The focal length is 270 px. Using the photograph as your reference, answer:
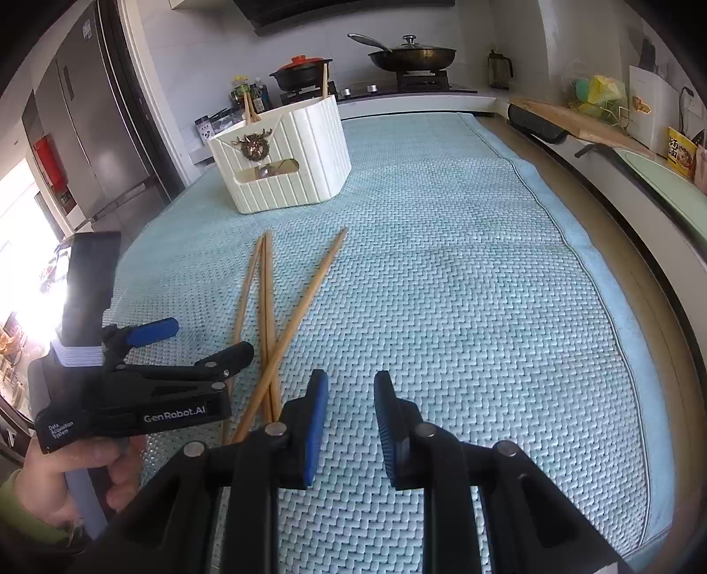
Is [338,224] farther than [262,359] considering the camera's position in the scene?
Yes

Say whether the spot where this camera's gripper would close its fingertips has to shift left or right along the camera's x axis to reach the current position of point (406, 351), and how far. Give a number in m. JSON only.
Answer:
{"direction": "right", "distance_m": 0.035}

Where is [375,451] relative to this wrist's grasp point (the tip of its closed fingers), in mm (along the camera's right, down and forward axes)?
(13, 42, 2)

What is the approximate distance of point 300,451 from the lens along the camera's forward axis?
6.8 cm

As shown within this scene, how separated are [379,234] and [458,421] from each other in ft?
0.611

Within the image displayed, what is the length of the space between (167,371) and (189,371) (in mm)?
14

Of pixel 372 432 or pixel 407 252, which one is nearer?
pixel 372 432

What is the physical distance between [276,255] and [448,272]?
16.8 centimetres

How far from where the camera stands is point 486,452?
0.211ft

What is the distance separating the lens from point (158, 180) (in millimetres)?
775

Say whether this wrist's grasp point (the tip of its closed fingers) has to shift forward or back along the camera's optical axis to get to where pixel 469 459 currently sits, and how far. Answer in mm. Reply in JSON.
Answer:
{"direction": "back", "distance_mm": 66}

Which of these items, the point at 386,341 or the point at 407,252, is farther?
the point at 407,252

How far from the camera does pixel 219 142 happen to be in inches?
10.47

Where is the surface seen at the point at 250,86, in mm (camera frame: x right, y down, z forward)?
(-467, -1031, 900)

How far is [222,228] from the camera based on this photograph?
1.148 ft

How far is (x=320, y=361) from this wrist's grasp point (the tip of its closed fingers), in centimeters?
5.2

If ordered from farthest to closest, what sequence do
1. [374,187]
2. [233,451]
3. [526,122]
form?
1. [526,122]
2. [374,187]
3. [233,451]

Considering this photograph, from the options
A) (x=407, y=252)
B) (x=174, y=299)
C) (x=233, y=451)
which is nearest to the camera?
(x=233, y=451)

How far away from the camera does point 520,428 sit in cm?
11.8

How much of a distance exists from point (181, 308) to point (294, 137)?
22.4 centimetres

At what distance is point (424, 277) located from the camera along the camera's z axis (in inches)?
8.14

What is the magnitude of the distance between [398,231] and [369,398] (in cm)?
16.7

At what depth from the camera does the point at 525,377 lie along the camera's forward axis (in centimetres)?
13.6

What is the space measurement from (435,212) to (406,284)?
112mm

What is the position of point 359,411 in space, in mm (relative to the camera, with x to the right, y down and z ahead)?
(5, 61, 149)

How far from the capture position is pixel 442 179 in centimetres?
31.4

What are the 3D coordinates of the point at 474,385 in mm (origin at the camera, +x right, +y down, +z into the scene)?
(74, 47, 143)
